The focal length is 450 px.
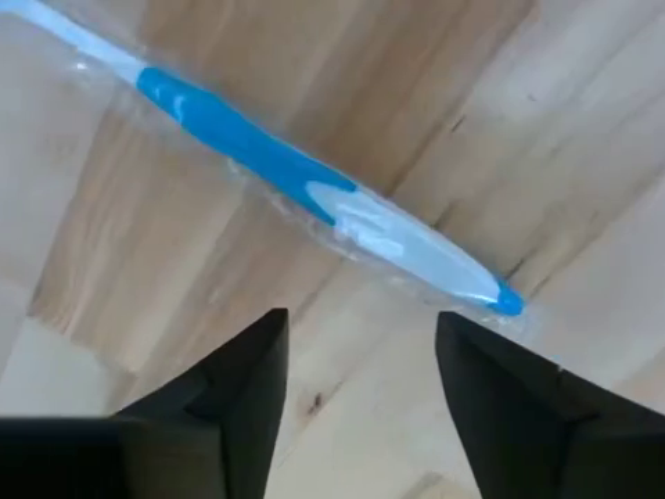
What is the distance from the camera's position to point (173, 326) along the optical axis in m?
0.15

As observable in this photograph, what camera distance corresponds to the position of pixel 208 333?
0.15 meters

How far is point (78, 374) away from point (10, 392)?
0.03 metres

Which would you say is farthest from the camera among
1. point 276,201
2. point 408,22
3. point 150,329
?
point 150,329

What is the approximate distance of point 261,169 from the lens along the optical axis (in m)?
0.12

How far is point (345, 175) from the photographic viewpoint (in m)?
0.12

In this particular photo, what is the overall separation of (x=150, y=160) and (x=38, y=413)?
12.0cm

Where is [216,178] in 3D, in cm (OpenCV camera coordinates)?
(-3.3, -2.0, 12.6)

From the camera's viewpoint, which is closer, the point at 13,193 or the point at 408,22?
the point at 408,22

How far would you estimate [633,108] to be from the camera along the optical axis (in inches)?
4.35

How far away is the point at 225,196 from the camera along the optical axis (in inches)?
5.05

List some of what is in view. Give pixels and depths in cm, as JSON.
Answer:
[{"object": "blue toothbrush", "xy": [280, 158], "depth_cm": 11.6}]

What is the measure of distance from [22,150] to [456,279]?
0.13 m

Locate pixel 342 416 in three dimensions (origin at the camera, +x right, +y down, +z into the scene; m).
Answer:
(0.004, 0.059, 0.159)

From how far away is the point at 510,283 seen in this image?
0.13 meters

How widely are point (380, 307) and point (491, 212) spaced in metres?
0.04

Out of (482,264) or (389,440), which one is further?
(389,440)

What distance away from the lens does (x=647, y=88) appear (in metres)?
0.11
